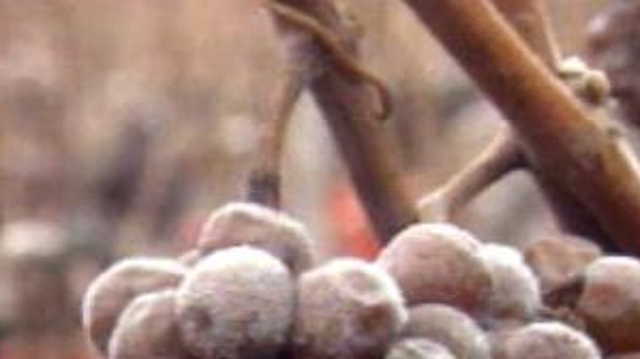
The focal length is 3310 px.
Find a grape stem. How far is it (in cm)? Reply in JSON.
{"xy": [474, 178], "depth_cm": 40.5}
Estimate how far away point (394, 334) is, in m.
0.359
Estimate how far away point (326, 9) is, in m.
0.395
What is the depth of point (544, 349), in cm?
36.3
